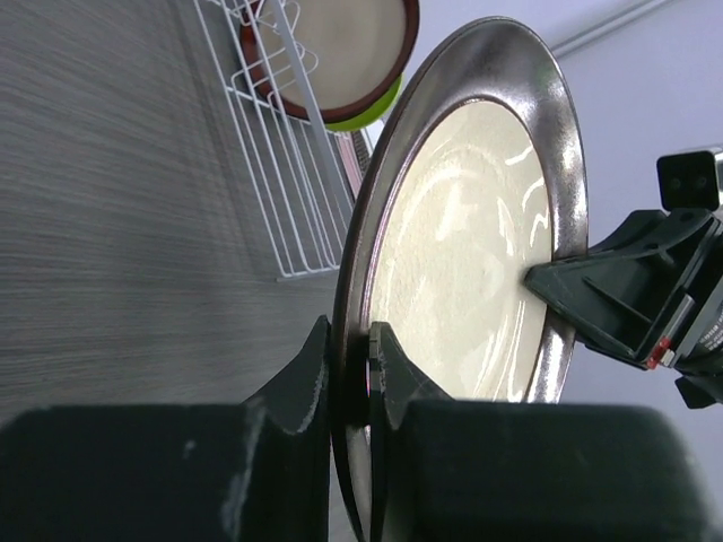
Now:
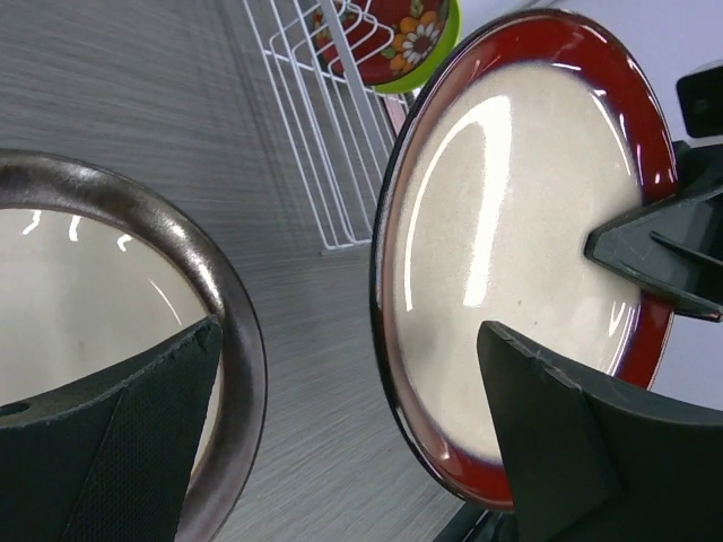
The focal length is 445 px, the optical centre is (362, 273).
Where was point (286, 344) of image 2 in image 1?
[241, 363]
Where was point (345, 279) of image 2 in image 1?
[298, 306]
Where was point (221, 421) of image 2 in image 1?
hidden
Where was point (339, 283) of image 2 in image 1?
[292, 310]
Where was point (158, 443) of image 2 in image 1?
on the gripper
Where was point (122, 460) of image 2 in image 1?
on the gripper
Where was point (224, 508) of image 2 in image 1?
hidden
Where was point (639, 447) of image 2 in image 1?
on the gripper
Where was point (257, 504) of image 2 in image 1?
hidden
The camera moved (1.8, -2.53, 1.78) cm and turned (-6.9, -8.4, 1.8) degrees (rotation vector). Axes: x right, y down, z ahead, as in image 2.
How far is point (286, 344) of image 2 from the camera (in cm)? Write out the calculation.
Match in image 1: (241, 363)
Lens distortion: small
Corrected for the turn = (241, 363) rotated by (6.9, 8.4, -1.8) degrees = (312, 309)
Parallax in y = 309 - 344 = -35 px
Pixels from centre = 309 - 273 = 36 px
Depth = (focal length * move down - pixels from centre * move ahead) / parallax = (445 * (-2.53) - 36 * 1.78) / (-35) = (-1125.85 - 64.08) / (-35) = -1189.93 / (-35) = 34.0 cm
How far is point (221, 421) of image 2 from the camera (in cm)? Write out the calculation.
Match in image 1: hidden, so can't triangulate
Depth by eye ≈ 26.0 cm
